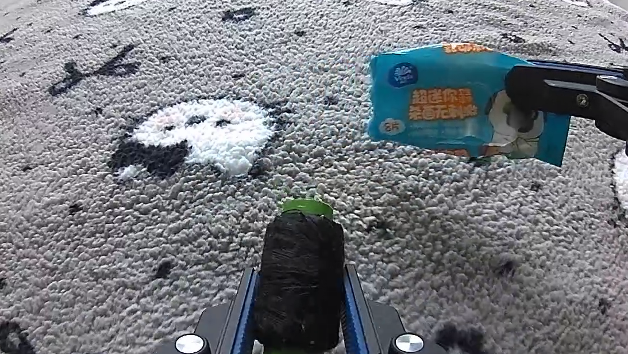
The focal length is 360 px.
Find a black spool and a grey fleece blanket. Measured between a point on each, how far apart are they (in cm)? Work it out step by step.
Black spool: at (301, 289), depth ≈ 10.1 cm
Grey fleece blanket: at (74, 169), depth ≈ 17.7 cm
Difference in the image plane ≈ 13.8 cm
Depth difference = 17.7 − 10.1 = 7.6 cm
Distance = √(difference in the image plane² + depth difference²) = √(13.8² + 7.6²) = 15.8 cm
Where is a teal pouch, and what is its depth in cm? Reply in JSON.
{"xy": [442, 96], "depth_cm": 14.6}
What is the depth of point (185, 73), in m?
0.227
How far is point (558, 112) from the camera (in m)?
0.113
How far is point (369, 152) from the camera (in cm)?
18.2
